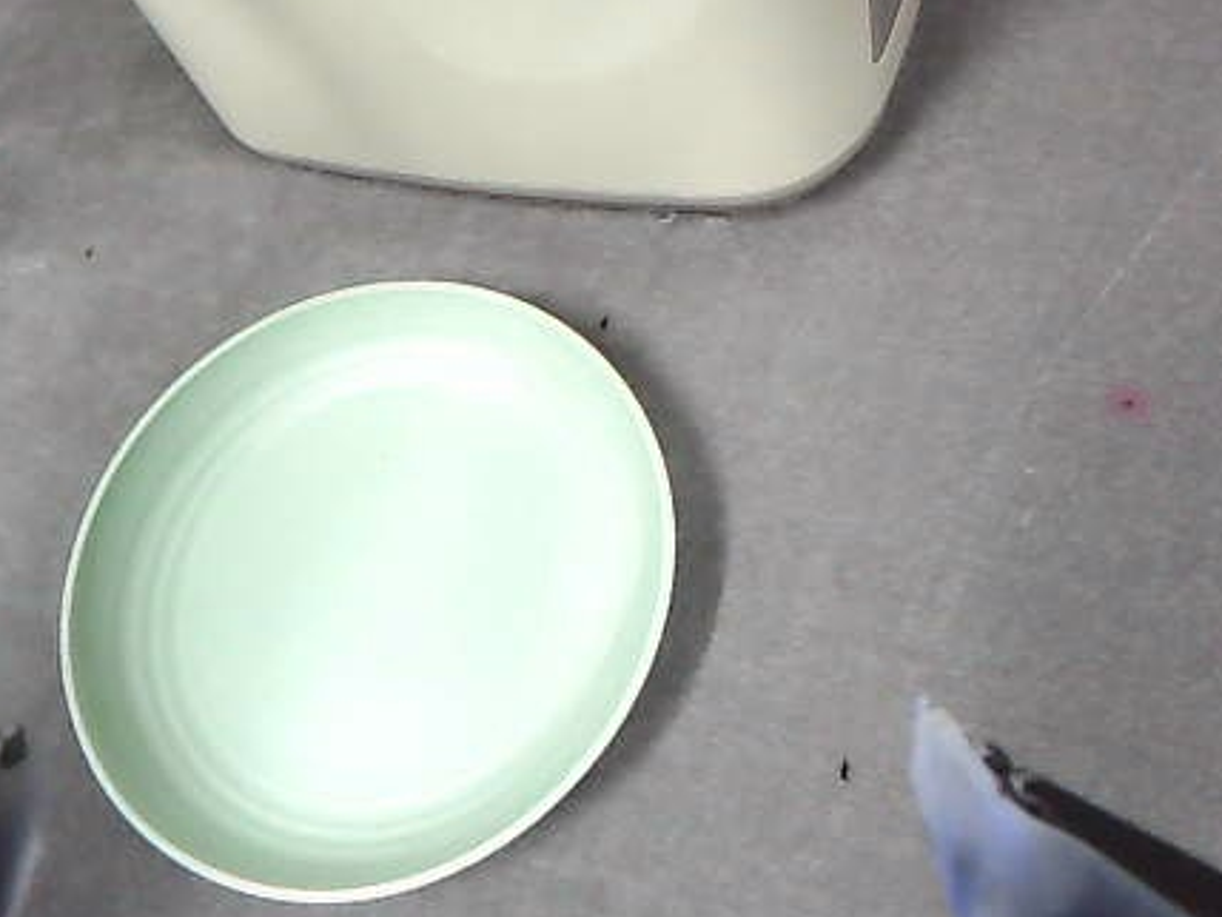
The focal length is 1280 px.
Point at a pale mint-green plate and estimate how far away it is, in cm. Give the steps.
Pixel: (374, 582)
Edge pixels: (134, 825), (603, 356)
Size in the image = √((603 - 134)² + (825 - 356)²) = 663 px
True size ≈ 19.8 cm
Depth = focal length · true size / size in the image = 1280 · 19.8 / 663 = 38.2 cm
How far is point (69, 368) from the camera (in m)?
0.486
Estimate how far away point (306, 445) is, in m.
0.438
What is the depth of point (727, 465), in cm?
39.6
